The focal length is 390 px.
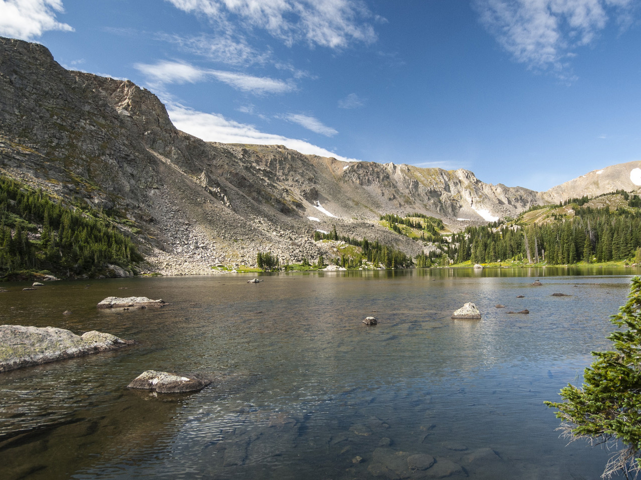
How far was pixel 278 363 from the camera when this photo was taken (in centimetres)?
2578

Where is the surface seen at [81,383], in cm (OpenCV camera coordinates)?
(-1243, 762, 2260)

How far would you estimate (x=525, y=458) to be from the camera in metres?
12.2

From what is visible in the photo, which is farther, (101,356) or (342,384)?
(101,356)

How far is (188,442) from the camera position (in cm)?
1497

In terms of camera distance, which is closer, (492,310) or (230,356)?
(230,356)

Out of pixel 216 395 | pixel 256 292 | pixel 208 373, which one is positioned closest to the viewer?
pixel 216 395

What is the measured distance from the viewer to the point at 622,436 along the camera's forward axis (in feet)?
30.5

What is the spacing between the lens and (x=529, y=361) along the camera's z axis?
934 inches

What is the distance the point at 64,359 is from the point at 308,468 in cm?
2210

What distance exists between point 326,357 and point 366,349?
347 cm

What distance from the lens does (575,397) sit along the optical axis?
10.8 meters

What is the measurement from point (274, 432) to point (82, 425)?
308 inches

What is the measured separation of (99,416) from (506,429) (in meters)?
16.7

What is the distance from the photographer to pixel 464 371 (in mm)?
22314

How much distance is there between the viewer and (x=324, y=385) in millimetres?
21017

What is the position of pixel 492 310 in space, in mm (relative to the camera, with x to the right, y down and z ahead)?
(21746, 8874, 46880)

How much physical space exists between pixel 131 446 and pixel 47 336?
18379 millimetres

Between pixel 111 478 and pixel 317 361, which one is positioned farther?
pixel 317 361

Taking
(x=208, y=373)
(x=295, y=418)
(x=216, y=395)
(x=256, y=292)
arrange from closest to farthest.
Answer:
(x=295, y=418), (x=216, y=395), (x=208, y=373), (x=256, y=292)

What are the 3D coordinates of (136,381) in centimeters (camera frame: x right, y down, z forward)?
(-931, 734, 2170)

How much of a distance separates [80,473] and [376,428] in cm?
980

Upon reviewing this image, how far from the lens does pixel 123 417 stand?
17.6 meters
